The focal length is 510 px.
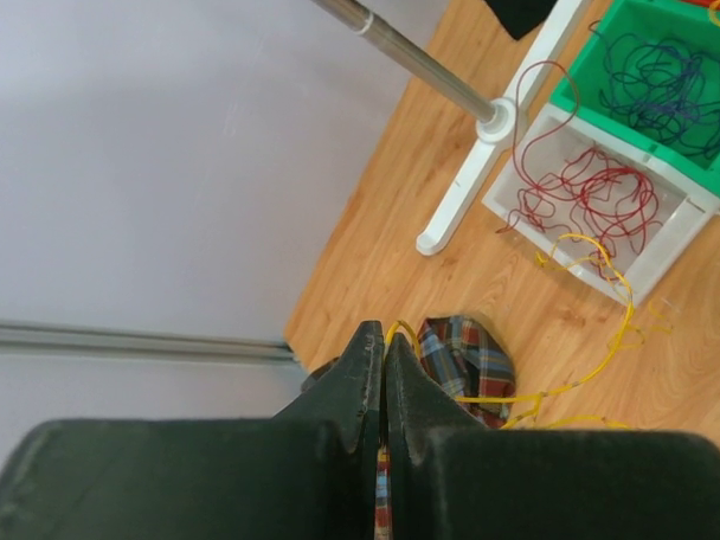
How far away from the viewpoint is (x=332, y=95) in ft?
2.374

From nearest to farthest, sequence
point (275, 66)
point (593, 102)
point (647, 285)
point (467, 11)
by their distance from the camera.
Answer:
1. point (647, 285)
2. point (593, 102)
3. point (275, 66)
4. point (467, 11)

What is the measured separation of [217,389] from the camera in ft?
2.504

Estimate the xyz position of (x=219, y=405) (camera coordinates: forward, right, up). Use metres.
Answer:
(0.734, -0.198, -0.193)

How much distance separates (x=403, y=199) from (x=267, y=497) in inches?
28.55

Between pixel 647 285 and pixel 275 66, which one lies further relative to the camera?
pixel 275 66

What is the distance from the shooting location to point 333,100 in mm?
728

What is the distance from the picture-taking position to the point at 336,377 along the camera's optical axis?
102 millimetres

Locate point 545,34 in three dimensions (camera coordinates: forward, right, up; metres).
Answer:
(0.585, 0.217, 0.275)

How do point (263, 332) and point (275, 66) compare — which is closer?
point (275, 66)

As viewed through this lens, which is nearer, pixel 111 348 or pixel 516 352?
pixel 516 352

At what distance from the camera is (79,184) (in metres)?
0.614

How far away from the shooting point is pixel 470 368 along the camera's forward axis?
582 millimetres

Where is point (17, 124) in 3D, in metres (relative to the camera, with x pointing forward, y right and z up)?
(0.551, -0.359, 0.152)

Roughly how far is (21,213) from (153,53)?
23.5 cm

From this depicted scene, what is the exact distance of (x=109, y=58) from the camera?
1.848 ft

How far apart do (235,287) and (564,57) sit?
55.9cm

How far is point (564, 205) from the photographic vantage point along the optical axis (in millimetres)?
547

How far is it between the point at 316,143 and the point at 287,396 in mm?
397

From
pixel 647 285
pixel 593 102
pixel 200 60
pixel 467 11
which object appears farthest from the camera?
pixel 467 11

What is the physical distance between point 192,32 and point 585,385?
0.578 metres

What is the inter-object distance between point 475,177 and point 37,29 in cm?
49.1

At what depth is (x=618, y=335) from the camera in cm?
49.0
